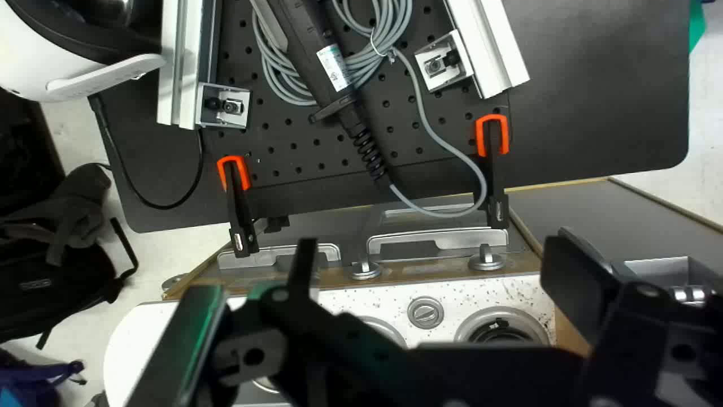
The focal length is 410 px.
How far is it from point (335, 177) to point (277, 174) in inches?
2.56

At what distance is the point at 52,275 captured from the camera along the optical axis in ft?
3.781

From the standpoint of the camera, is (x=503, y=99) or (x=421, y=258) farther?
(x=421, y=258)

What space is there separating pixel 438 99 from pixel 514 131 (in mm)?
80

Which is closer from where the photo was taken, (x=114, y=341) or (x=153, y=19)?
(x=153, y=19)

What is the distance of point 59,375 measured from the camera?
55.95 inches

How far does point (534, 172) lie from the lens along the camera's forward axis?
0.408 metres

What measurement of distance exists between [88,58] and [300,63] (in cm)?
17.2

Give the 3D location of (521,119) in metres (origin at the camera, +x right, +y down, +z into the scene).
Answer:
(0.153, -0.081, 0.396)

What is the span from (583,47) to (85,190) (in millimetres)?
1330

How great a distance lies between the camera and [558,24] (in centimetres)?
37.0

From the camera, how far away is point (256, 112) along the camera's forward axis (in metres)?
0.437

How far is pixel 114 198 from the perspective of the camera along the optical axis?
1287 mm

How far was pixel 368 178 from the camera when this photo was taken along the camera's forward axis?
17.24 inches

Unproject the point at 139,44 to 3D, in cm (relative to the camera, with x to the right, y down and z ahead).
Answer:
(-20.0, -14.5, 37.5)

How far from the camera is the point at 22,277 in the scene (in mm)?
1096

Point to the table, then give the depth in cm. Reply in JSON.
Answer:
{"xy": [599, 84], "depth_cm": 37.7}
